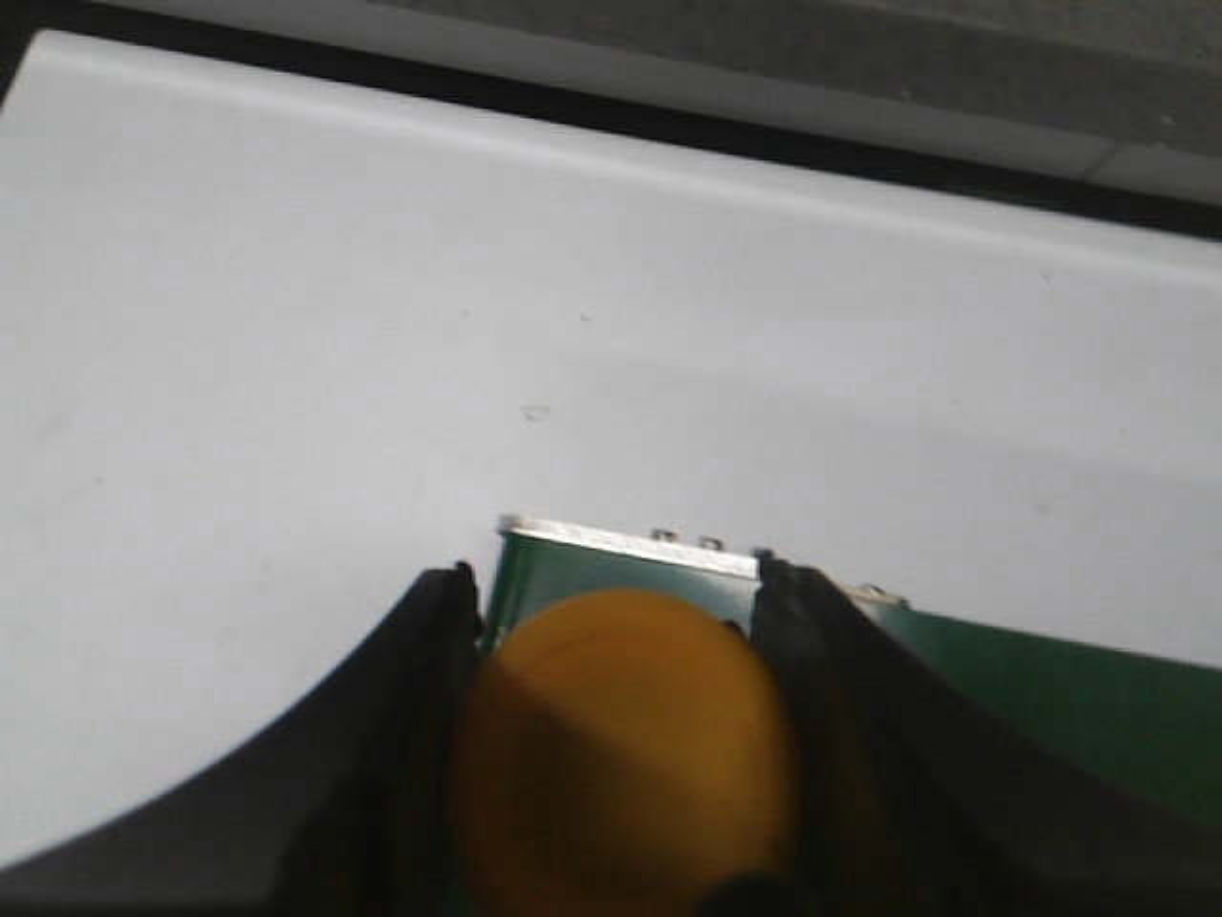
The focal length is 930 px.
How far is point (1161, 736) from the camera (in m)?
0.243
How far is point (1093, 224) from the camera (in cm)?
35.8
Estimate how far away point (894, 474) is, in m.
0.328
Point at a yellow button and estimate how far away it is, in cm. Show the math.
Location: (625, 772)
Edge pixels: (453, 753), (793, 753)
Apparent size = 793 − 453 = 340 px
Physical size ≈ 3.7 cm
Distance = focal length × physical size ÷ apparent size = 930 × 3.7 ÷ 340 = 10.1 cm
